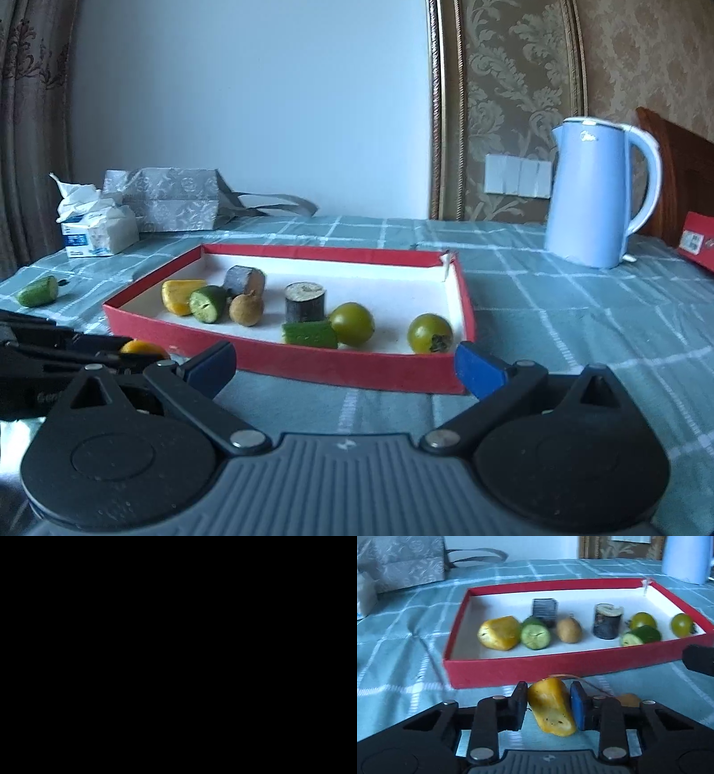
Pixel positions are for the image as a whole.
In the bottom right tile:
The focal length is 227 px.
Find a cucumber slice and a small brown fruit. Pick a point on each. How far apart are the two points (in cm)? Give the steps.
Cucumber slice: pixel (536, 636), depth ≈ 23.8 cm
Small brown fruit: pixel (569, 630), depth ≈ 24.8 cm
Difference in the image plane ≈ 3.5 cm
Depth difference = 24.8 − 23.8 = 1.0 cm
Distance = √(difference in the image plane² + depth difference²) = √(3.5² + 1.0²) = 3.6 cm
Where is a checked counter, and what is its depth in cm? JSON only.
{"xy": [400, 643], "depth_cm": 25.2}
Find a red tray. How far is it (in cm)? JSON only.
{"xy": [551, 670], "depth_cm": 19.8}
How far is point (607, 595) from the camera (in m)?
0.38
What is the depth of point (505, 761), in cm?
5.6
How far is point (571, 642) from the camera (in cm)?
25.4
